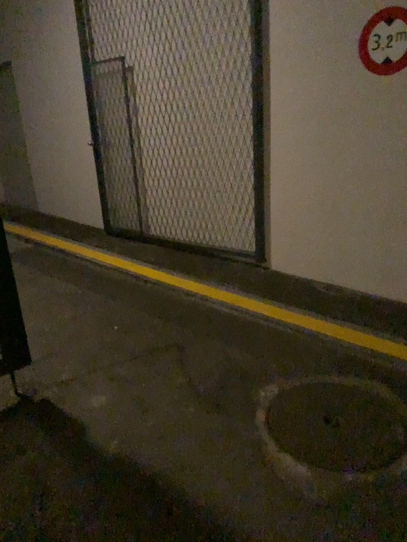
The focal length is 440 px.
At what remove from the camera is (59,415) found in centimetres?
233

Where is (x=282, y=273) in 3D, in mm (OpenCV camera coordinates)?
(694, 71, 3891)

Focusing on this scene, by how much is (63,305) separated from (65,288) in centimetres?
40

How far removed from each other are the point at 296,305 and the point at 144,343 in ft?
3.87

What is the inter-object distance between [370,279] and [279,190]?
1.03m

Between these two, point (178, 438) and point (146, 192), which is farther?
point (146, 192)

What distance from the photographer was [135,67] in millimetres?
4520

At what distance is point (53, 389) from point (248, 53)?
2885 millimetres

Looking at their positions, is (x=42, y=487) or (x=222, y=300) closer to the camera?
(x=42, y=487)

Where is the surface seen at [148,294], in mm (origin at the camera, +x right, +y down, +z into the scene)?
(-461, 249, 3779)

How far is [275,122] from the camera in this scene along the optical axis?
3564 millimetres

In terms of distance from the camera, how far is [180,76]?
13.6 ft

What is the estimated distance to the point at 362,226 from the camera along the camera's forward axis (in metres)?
3.30

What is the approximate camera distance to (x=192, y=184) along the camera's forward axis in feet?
14.4

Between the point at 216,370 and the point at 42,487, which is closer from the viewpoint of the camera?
the point at 42,487

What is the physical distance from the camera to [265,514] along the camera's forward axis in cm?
170

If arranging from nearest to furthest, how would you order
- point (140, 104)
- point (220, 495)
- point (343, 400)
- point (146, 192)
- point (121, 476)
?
1. point (220, 495)
2. point (121, 476)
3. point (343, 400)
4. point (140, 104)
5. point (146, 192)

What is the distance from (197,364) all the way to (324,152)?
1.84 meters

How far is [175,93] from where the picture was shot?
167 inches

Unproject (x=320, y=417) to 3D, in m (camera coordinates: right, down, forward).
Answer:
(0.58, 0.75, 2.20)

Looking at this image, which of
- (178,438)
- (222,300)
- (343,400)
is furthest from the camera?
(222,300)

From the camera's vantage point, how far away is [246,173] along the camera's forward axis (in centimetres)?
390

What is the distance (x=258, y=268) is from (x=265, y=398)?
1777 millimetres
